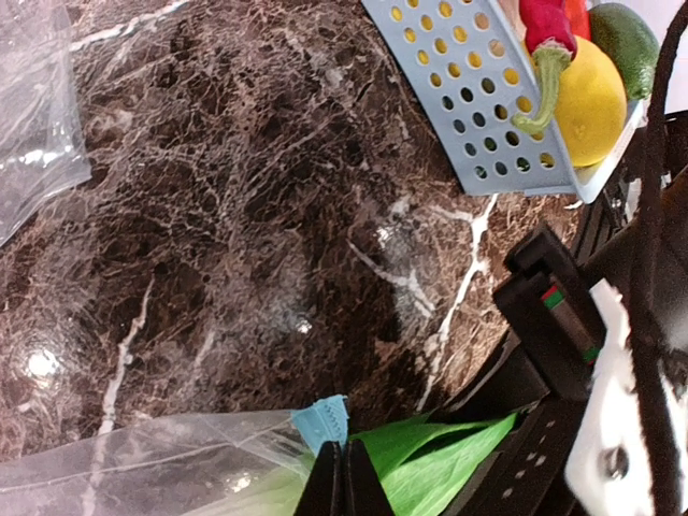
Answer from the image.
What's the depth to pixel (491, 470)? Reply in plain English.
The depth of pixel (491, 470) is 6.6 cm.
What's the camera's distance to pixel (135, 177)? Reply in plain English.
In camera coordinates, pixel (135, 177) has a depth of 14.0 cm.
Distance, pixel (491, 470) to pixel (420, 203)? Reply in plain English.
Straight-line distance, pixel (491, 470) to pixel (420, 203): 16.3 cm.
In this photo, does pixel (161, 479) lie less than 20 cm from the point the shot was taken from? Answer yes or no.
yes
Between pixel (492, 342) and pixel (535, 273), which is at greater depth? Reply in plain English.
Measured from the camera, the farther of pixel (492, 342) and pixel (535, 273) is pixel (492, 342).
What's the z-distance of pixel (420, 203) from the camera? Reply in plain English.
Pixel (420, 203) is at a depth of 20.9 cm.
